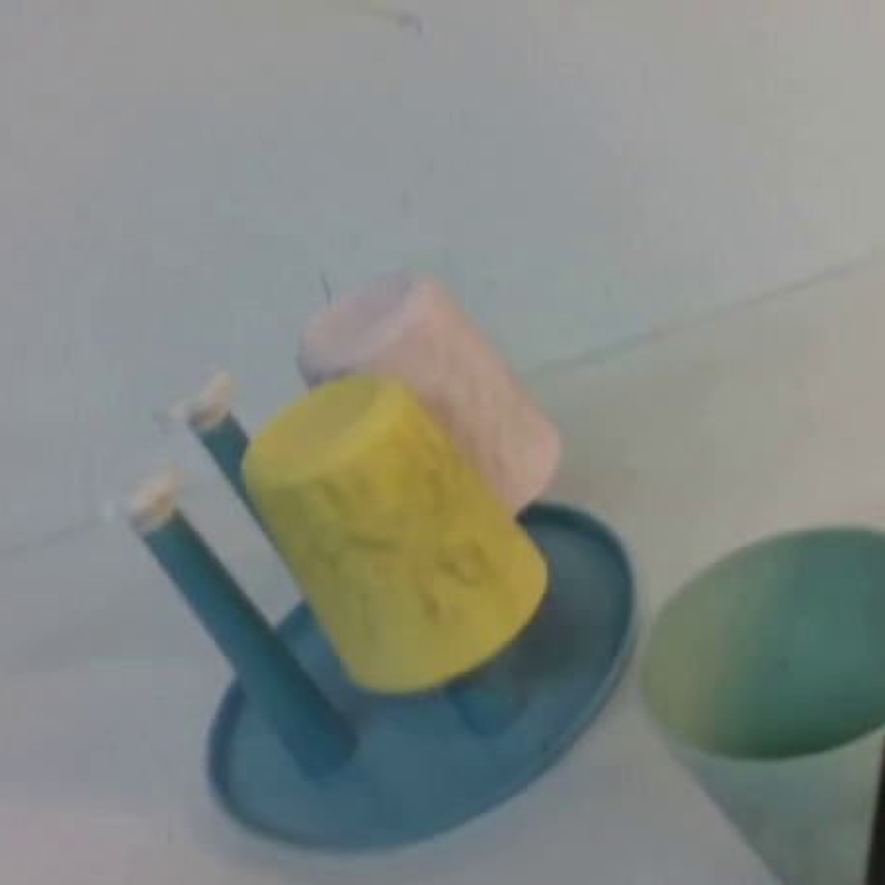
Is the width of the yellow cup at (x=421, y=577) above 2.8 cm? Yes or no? Yes
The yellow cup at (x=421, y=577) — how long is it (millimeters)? 100 mm
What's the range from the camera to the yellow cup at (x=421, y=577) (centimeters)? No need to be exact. 36 cm
